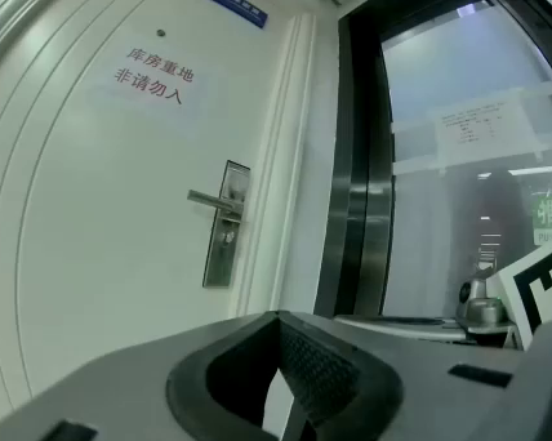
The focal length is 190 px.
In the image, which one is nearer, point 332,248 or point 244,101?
point 244,101

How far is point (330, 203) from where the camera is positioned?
0.701 meters

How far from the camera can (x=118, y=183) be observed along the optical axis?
0.346m

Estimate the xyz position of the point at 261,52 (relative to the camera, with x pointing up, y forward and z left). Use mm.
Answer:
(606, 569, 51)

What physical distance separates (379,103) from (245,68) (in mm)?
581

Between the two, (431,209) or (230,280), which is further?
(431,209)

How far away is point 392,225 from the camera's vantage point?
0.614 metres

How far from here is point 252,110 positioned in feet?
1.783

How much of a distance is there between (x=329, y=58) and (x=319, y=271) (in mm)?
975

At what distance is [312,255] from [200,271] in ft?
1.199

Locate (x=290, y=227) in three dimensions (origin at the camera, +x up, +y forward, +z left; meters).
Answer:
(-0.020, 0.544, -0.042)

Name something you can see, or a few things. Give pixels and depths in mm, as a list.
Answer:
- plate [227, 226]: 486 mm

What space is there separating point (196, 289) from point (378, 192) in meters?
0.667

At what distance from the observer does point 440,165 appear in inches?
21.55

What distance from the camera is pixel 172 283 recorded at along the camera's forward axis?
1.333ft

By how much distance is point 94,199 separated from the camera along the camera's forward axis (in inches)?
12.46

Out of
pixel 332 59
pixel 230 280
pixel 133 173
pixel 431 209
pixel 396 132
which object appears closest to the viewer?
pixel 133 173

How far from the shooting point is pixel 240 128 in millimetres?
521
